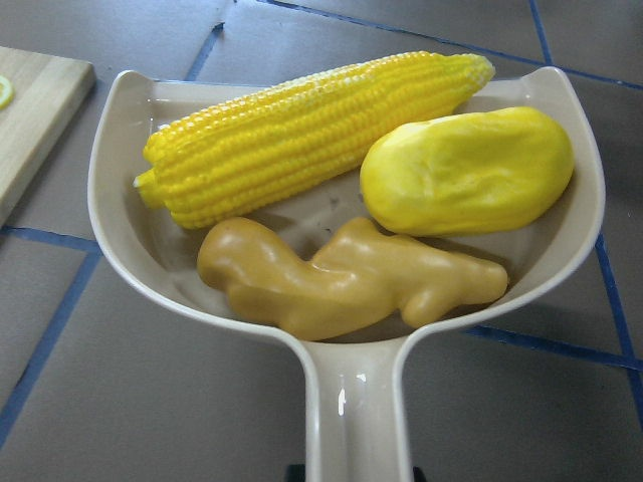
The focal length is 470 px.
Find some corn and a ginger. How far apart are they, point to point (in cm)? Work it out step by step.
Corn: at (255, 150), depth ≈ 20.3 cm
Ginger: at (367, 275), depth ≈ 18.4 cm
Difference across the image ≈ 7.1 cm
Depth difference = 20.3 - 18.4 = 1.9 cm
Straight-line distance = sqrt(difference across the image^2 + depth difference^2) = sqrt(7.1^2 + 1.9^2) = 7.3 cm
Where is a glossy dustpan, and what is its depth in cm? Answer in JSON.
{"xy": [356, 424], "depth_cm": 13.8}
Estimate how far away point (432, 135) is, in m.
0.19
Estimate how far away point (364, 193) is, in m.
0.20
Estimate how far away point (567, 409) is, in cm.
31.1
